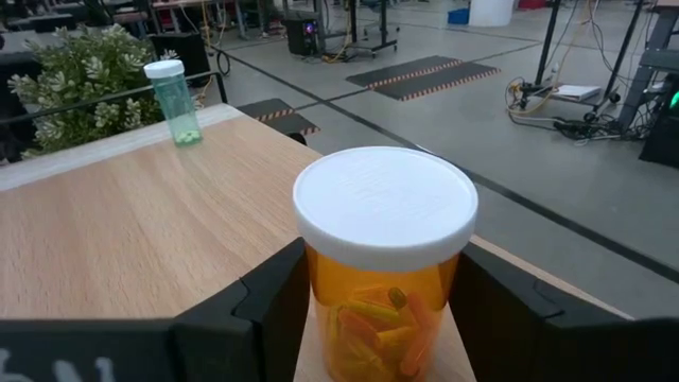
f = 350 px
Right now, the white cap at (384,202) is 1 inch from the gripper tips.
